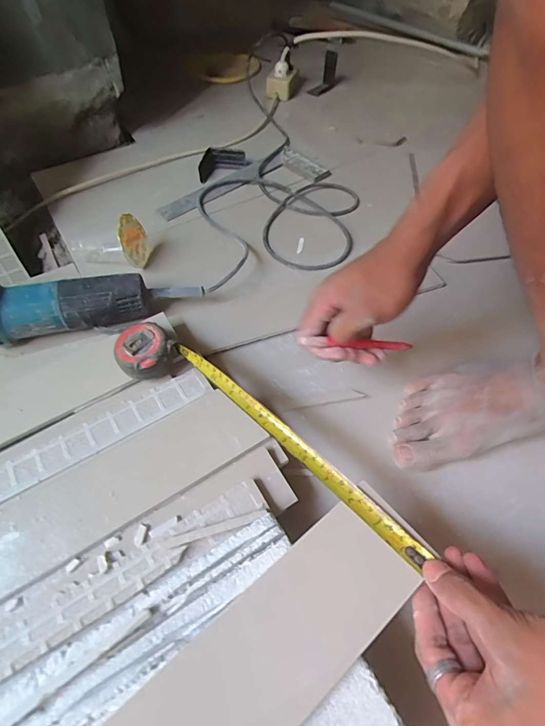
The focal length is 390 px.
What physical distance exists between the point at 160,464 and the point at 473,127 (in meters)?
0.396

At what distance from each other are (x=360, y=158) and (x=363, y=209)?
0.164 metres

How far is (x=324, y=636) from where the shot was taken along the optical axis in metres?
0.265

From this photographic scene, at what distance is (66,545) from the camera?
1.088 ft

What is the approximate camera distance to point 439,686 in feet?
0.769

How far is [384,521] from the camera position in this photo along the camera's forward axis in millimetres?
308

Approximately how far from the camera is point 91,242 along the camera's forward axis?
1.950 feet

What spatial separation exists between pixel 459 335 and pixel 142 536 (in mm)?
447

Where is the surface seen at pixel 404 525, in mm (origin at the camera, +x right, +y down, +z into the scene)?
(104, 127, 307)

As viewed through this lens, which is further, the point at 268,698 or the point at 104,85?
the point at 104,85

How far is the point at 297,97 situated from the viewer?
2.937ft

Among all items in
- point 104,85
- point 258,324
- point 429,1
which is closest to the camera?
point 258,324

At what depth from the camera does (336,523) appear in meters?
0.307

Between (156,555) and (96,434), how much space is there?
0.453 ft

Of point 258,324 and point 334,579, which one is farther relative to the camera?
point 258,324

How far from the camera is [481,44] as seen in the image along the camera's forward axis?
3.496 feet

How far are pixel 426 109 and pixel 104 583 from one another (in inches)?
40.83

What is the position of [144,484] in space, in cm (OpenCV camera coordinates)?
(-11.8, 11.2, 36.0)

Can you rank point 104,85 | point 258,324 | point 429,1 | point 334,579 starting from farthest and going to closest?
point 429,1, point 104,85, point 258,324, point 334,579

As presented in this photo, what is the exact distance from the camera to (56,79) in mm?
638

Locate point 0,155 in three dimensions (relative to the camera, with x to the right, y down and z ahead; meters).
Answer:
(-0.512, -0.391, 0.736)

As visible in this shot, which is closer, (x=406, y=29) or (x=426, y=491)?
(x=426, y=491)

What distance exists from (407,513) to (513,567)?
0.102m
